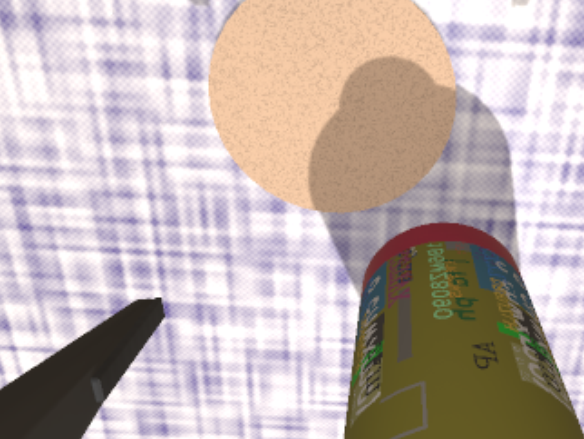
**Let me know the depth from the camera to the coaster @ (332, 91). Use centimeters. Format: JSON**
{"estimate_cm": 17.7}

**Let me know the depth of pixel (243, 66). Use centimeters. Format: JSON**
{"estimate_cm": 18.0}

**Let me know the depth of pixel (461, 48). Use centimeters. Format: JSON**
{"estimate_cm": 16.4}

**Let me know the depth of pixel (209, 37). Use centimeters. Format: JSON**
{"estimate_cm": 18.1}

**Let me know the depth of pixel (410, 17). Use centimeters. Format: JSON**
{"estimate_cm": 15.9}

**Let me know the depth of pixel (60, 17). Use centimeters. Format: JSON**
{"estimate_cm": 18.9}

